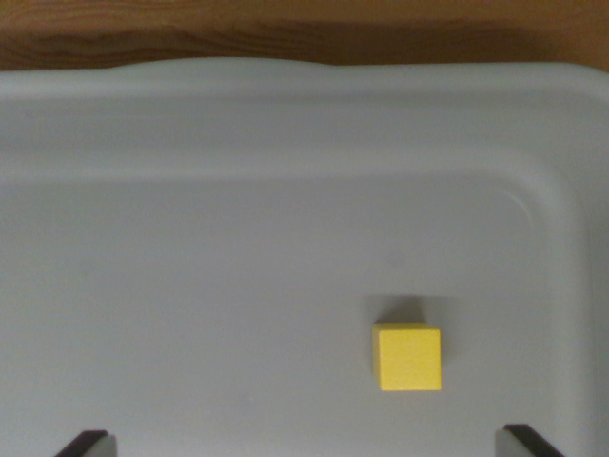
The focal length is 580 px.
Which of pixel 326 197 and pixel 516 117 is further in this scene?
pixel 326 197

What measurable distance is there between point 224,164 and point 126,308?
13.7cm

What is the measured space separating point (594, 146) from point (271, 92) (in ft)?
0.753

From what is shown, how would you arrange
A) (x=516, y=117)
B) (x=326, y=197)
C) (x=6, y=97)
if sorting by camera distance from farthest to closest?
1. (x=326, y=197)
2. (x=516, y=117)
3. (x=6, y=97)

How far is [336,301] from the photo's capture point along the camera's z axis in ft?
1.506

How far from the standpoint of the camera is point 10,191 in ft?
1.500

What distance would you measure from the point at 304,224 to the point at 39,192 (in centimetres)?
20.8

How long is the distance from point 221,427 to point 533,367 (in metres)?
0.249

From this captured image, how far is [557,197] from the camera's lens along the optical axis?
45.6 centimetres

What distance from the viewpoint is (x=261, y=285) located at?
458 mm

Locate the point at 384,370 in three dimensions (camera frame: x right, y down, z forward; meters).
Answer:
(0.054, 0.096, 0.411)

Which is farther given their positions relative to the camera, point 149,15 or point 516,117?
point 149,15

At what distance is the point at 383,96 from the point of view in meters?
0.371

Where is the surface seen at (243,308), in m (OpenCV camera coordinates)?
(-0.052, 0.058, 0.457)

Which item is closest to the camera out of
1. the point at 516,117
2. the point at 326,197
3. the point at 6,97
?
the point at 6,97

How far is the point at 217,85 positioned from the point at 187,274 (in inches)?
6.43

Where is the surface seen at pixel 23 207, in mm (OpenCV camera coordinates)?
(-222, -22, 457)

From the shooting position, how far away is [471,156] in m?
0.461

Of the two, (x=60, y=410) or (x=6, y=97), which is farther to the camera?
(x=60, y=410)

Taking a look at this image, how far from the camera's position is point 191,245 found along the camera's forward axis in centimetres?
45.8

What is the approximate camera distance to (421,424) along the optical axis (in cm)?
45.8

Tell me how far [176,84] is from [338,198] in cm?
16.0

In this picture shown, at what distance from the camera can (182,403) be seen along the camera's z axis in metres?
0.455
